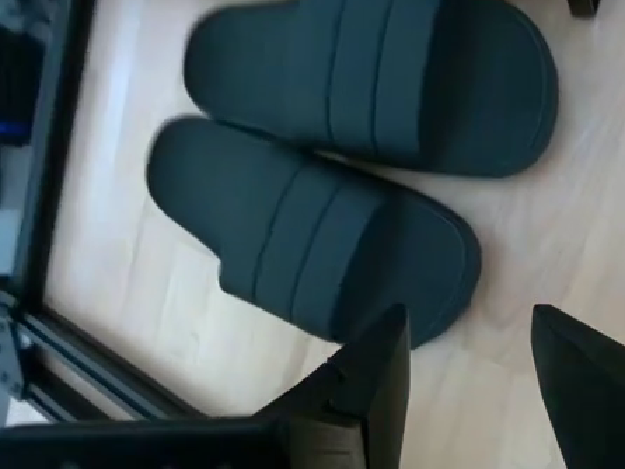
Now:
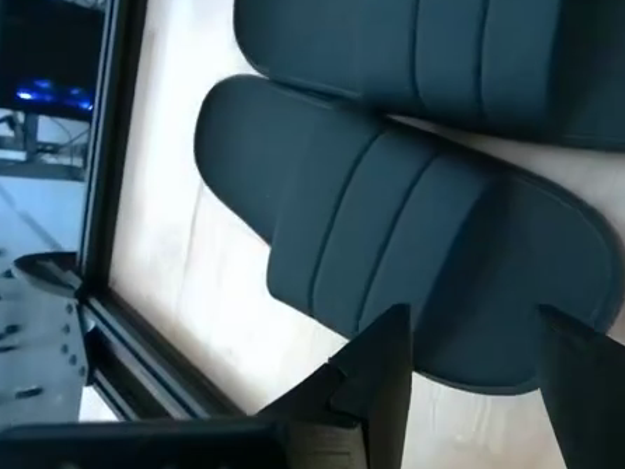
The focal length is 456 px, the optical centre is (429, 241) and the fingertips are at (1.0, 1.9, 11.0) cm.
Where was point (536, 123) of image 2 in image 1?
[415, 156]
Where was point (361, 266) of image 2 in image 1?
[292, 265]
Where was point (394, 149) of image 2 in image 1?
[315, 175]
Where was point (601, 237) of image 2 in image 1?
[463, 237]
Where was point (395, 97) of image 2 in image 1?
[314, 135]
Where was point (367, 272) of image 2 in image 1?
[297, 269]
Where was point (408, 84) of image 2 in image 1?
[324, 126]
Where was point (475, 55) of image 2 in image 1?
[370, 106]
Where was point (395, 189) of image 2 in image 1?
[317, 207]
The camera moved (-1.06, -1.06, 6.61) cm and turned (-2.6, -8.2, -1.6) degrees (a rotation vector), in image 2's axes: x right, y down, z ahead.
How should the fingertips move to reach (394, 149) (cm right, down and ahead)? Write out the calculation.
Same point in image 1: (315, 175)
Lens distortion: small, but the shift is too small to rely on once the turn is undone
Estimated depth ≈ 16.9 cm
Right of the camera = (x - centre x) · depth / focal length = (394 - 429) · 16.9 / 456 = -1.3 cm
Down from the camera = (y - centre y) · depth / focal length = (149 - 241) · 16.9 / 456 = -3.4 cm
Offset = (right, down, depth) - fingertips = (-1.3, -3.4, 16.9) - (1.0, 1.9, 11.0) = (-2.3, -5.3, 5.9) cm
Between the fingers? no
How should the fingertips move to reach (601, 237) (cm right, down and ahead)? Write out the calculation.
Same point in image 1: (463, 237)
Lens distortion: small
Corrected for the turn = (463, 237) rotated by (2.6, 8.2, 1.6) degrees = (530, 218)
Shift in x = 530 - 601 = -71 px
Pixels from centre = 530 - 429 = 101 px
Depth = (focal length · move right - pixels from centre · move ahead) / shift = (456 · (-1.06) - 101 · 6.61) / (-71) = (-483.36 - 667.61) / (-71) = -1150.97 / (-71) = 16.2 cm
Right of the camera = (x - centre x) · depth / focal length = (601 - 429) · 16.2 / 456 = 6.1 cm
Down from the camera = (y - centre y) · depth / focal length = (237 - 241) · 16.2 / 456 = -0.1 cm
Offset = (right, down, depth) - fingertips = (6.1, -0.1, 16.2) - (1.0, 1.9, 11.0) = (5.1, -2.0, 5.2) cm
Between the fingers? no
